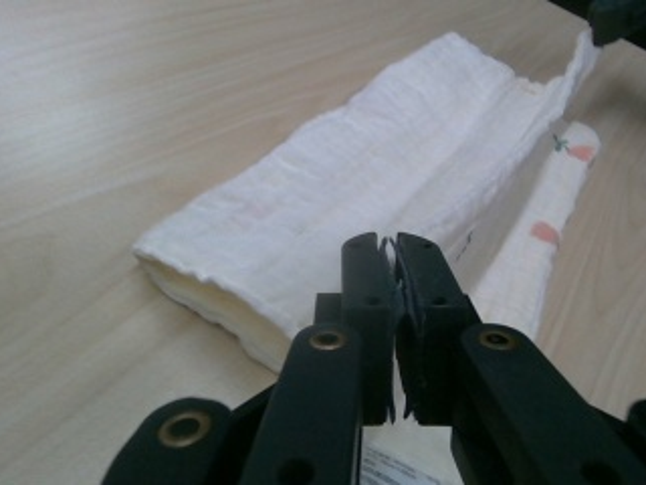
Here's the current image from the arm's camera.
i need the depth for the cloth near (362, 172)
Depth: 20.6 cm.

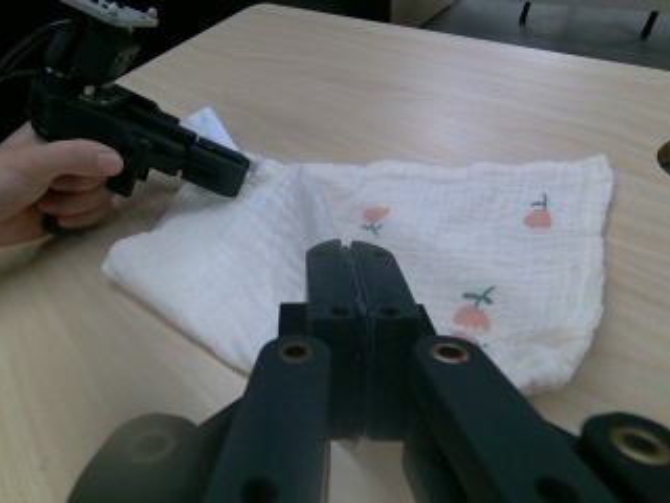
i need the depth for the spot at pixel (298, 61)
Depth: 46.6 cm.

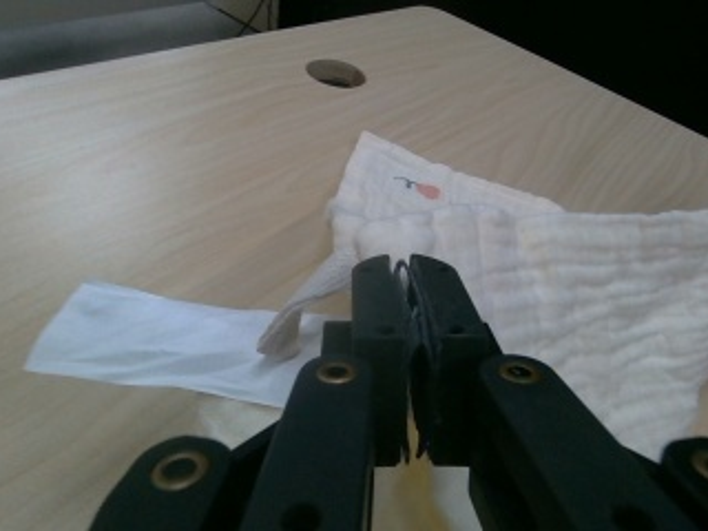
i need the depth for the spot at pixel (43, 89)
Depth: 29.7 cm.

